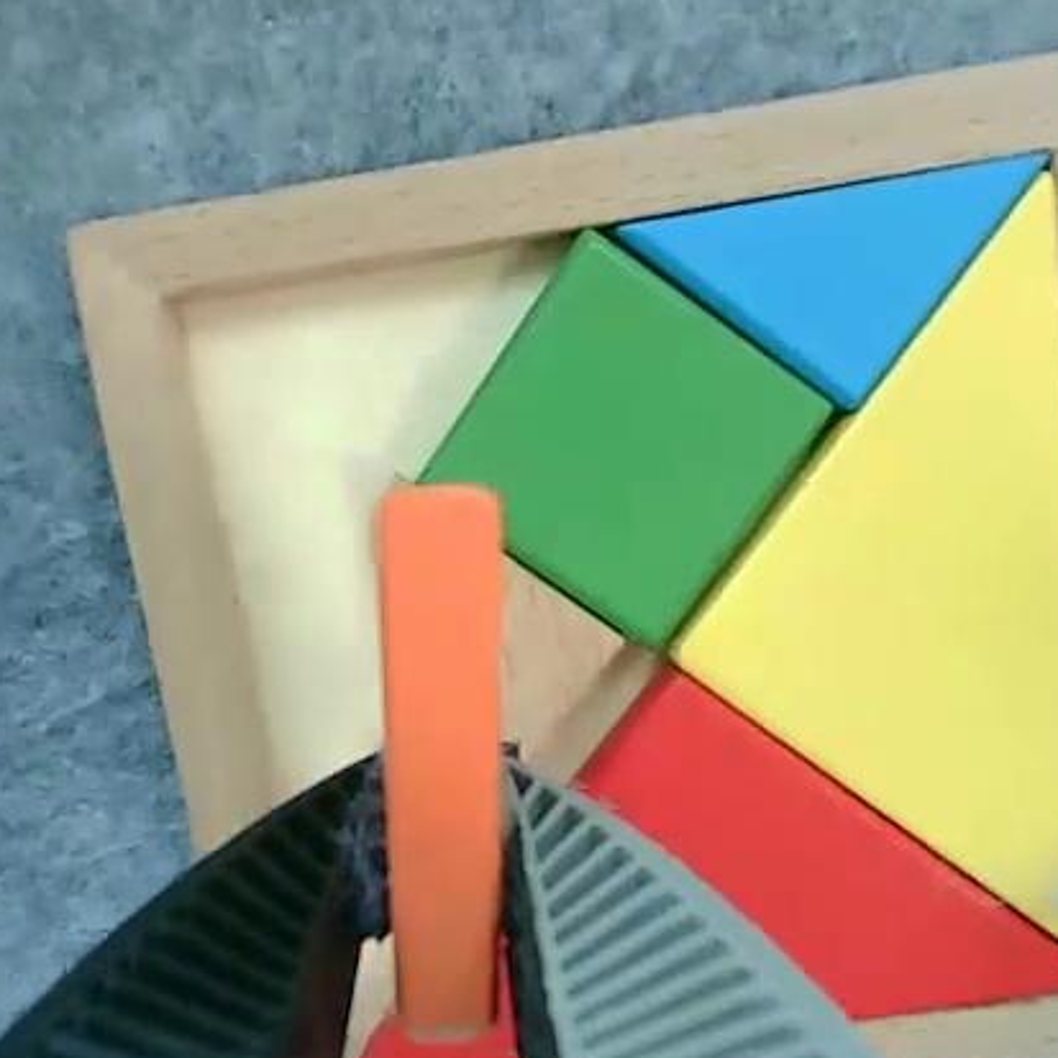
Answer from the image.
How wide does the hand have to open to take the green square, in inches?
About 1.4 inches
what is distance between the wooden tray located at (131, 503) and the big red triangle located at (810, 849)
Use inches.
About 3.6 inches
